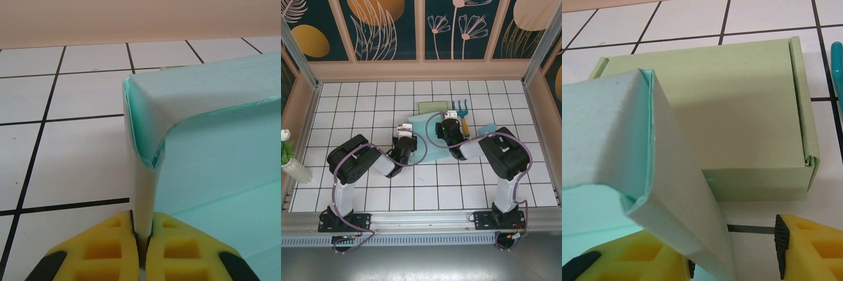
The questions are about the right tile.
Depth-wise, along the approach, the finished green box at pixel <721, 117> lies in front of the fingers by 5.4 centimetres.
